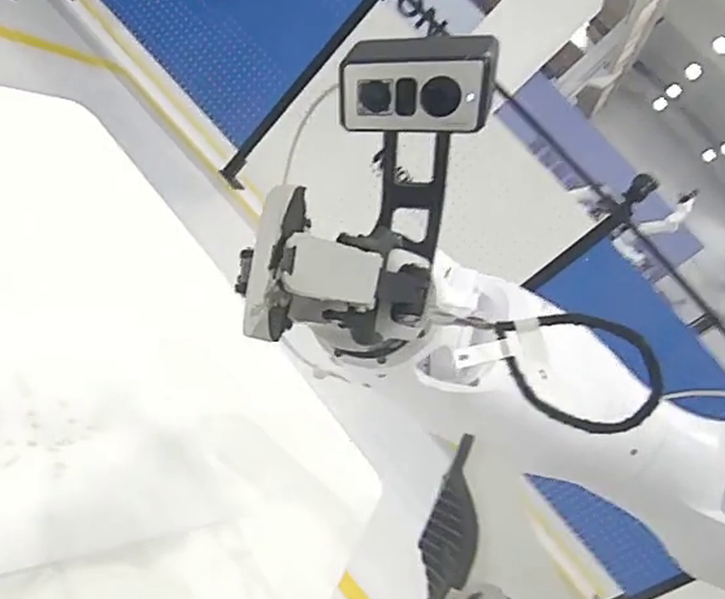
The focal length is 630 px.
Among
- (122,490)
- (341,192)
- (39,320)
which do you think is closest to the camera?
(122,490)

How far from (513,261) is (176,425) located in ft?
9.466

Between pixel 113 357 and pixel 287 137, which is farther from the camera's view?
pixel 287 137

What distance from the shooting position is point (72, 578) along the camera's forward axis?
299 millimetres

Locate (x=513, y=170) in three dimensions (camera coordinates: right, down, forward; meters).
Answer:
(0.636, -0.546, 3.164)

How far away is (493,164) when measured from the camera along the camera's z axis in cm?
318.1

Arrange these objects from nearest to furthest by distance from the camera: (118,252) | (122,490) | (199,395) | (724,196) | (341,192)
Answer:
(122,490) → (199,395) → (118,252) → (341,192) → (724,196)

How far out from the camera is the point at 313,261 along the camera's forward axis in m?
0.243

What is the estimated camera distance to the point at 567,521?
339.6cm

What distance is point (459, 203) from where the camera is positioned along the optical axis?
324.3 cm

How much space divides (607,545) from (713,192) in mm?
4300

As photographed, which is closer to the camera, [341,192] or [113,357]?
[113,357]

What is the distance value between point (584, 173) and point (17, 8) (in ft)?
8.568

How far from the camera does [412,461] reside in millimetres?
2923

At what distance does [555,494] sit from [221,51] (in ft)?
9.221

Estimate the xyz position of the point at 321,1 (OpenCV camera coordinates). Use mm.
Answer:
(-207, -1377, 3227)

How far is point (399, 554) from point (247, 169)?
7.018 feet

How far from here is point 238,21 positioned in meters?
3.307

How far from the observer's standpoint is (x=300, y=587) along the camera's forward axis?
0.473m

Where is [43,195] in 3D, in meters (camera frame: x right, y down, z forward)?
(-0.282, -0.101, 0.537)

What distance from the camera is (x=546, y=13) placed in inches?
205.23

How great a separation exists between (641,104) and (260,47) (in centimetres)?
448.0

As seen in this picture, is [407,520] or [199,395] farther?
[407,520]
